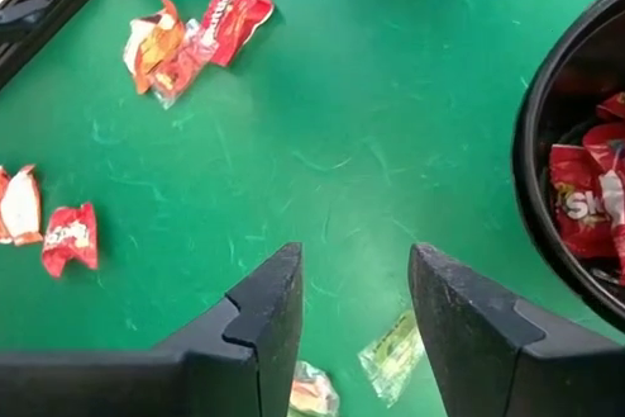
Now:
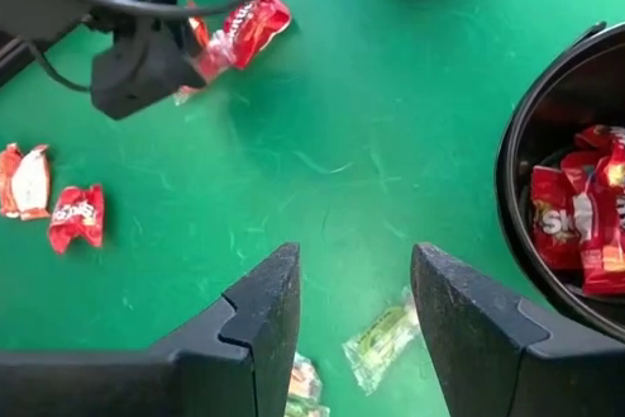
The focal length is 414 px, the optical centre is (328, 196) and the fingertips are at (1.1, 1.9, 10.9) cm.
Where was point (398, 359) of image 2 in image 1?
[418, 367]
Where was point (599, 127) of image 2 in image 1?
[623, 95]
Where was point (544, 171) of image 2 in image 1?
[564, 150]
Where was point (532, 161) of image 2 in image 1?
[550, 139]
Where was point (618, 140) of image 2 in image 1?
out of view
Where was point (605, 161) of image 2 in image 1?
out of view
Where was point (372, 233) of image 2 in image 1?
[379, 231]
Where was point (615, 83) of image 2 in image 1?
out of view
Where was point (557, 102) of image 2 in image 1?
[577, 70]
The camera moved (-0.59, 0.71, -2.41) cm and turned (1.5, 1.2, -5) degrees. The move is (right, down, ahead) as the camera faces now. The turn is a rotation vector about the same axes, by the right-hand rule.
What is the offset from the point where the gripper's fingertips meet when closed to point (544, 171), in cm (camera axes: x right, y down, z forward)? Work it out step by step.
In image 1: (564, 150)
Lens distortion: small
Without the rotation = (564, 150) rotated by (-1.5, -1.2, 5) degrees = (555, 181)
Parallax in x = 555 - 544 = 11 px
Pixels from centre = 555 - 328 = 227 px
Depth = (focal length * move right - pixels from centre * move ahead) / parallax = (414 * (-0.59) - 227 * (-2.41)) / 11 = (-244.26 - (-547.07)) / 11 = 302.81 / 11 = 27.5 cm
Right of the camera ~ 14.5 cm
Down from the camera ~ -1.6 cm
Offset = (right, down, depth) - fingertips = (14.5, -1.6, 27.5) - (1.1, 1.9, 10.9) = (13.4, -3.5, 16.6) cm
Is that point where the fingertips would close? no
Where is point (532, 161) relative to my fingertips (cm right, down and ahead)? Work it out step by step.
In image 1: (550, 139)
Lens distortion: small
Without the rotation = (550, 139) rotated by (-1.5, -1.2, 5) degrees = (542, 169)
Parallax in x = 542 - 532 = 10 px
Pixels from centre = 542 - 328 = 214 px
Depth = (focal length * move right - pixels from centre * move ahead) / parallax = (414 * (-0.59) - 214 * (-2.41)) / 10 = (-244.26 - (-515.74)) / 10 = 271.48 / 10 = 27.1 cm
Right of the camera = (x - centre x) * depth / focal length = (532 - 328) * 27.1 / 414 = 13.4 cm
Down from the camera = (y - centre y) * depth / focal length = (161 - 196) * 27.1 / 414 = -2.3 cm
Offset = (right, down, depth) - fingertips = (13.4, -2.3, 27.1) - (1.1, 1.9, 10.9) = (12.3, -4.2, 16.2) cm
Is that point where the fingertips would close? no
